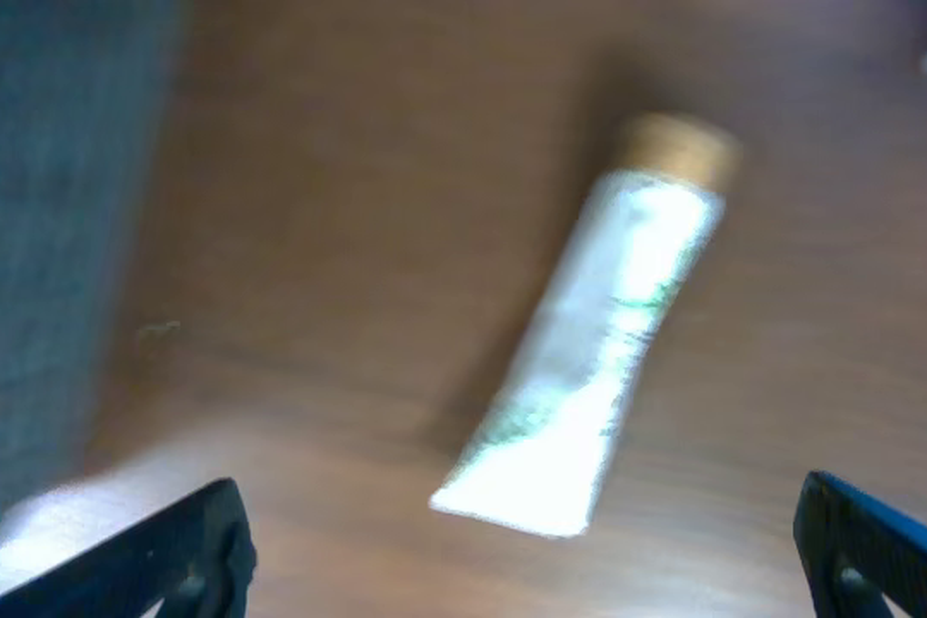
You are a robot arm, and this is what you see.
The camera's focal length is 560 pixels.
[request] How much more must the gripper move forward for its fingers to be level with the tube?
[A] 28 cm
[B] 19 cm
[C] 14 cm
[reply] C
